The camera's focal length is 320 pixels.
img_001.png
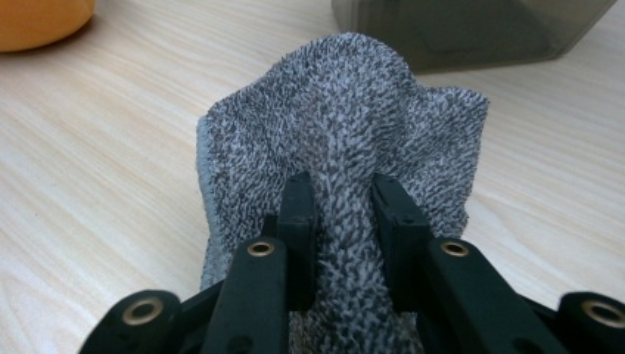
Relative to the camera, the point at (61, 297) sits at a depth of 16.9 cm.
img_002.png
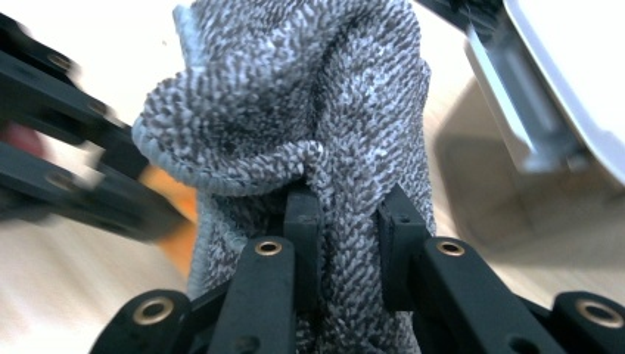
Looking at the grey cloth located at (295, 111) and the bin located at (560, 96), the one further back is the bin.
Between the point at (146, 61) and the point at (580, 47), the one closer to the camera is the point at (580, 47).
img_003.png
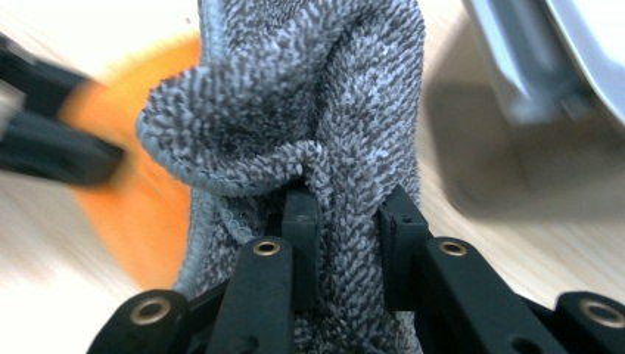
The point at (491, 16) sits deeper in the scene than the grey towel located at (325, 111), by 4.5 cm.
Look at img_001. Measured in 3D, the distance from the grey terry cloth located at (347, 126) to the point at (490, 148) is 17.0 cm.
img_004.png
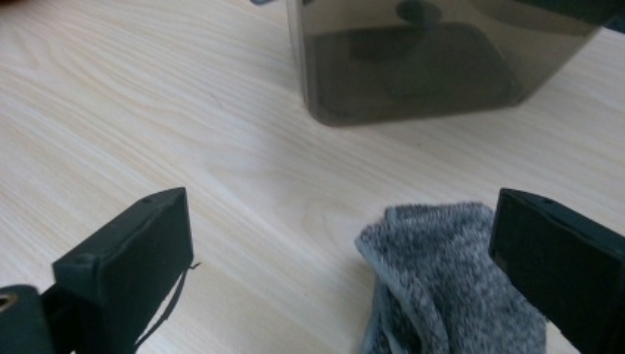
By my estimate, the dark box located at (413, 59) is 20.0 cm from the camera.
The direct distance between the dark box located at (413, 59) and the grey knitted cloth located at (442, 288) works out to 13.5 cm.
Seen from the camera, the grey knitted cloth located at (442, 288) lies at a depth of 15.6 cm.
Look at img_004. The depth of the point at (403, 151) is 24.4 cm.
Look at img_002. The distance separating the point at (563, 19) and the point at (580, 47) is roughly 2.3 cm.
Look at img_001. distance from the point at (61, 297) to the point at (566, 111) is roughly 35.5 cm
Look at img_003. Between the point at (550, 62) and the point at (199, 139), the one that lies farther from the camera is the point at (550, 62).
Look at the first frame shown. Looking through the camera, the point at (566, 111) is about 24.3 cm away.
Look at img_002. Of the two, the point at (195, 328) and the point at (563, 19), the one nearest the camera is the point at (195, 328).
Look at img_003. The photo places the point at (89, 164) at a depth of 8.9 cm.
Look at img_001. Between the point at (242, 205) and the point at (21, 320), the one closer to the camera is the point at (242, 205).
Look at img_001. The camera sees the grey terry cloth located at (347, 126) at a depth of 9.7 cm.
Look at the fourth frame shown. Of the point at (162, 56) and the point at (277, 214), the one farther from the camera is the point at (162, 56).
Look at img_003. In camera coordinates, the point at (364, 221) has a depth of 8.2 cm.
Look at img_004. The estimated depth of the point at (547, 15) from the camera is 18.3 cm.
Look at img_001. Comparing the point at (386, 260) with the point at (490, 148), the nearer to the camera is the point at (386, 260).
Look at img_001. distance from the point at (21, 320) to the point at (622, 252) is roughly 32.7 cm
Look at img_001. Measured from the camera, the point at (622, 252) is 18.2 cm away.
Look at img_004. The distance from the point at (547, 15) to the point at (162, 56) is 29.6 cm.
